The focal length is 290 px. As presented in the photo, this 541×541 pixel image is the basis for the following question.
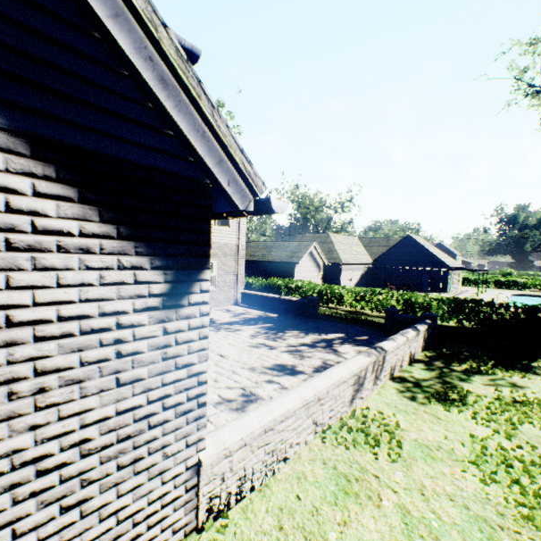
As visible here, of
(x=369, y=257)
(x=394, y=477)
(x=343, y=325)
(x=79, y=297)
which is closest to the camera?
(x=79, y=297)

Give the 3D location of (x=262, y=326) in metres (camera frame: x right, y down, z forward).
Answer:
(-0.36, 2.30, 11.69)

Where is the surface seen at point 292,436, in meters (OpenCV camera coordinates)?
(0.31, 2.37, 4.03)

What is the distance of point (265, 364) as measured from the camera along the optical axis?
24.6ft

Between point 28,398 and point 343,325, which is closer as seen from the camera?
point 28,398

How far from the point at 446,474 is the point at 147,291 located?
4.54 meters

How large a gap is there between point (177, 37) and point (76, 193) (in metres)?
2.68

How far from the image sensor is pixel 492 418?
17.7 ft

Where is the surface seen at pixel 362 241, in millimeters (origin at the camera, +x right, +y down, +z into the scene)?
(15889, -4952, 49606)

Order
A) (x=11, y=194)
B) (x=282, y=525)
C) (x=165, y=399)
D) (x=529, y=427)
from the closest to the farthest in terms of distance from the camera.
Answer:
(x=11, y=194) < (x=165, y=399) < (x=282, y=525) < (x=529, y=427)

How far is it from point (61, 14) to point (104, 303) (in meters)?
1.93

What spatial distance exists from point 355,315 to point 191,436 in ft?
57.9

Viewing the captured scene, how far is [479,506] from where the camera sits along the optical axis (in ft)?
11.1

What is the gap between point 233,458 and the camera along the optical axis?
3174 mm

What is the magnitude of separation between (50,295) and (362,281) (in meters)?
42.3

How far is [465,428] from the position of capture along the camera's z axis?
5043mm

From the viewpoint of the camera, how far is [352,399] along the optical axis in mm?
5466

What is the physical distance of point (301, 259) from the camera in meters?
28.8

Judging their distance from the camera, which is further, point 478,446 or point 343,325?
point 343,325

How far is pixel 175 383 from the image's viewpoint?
2625 millimetres

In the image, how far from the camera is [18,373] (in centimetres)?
177

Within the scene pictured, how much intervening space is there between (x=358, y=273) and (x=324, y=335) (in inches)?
1244

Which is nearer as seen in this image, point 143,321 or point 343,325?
point 143,321
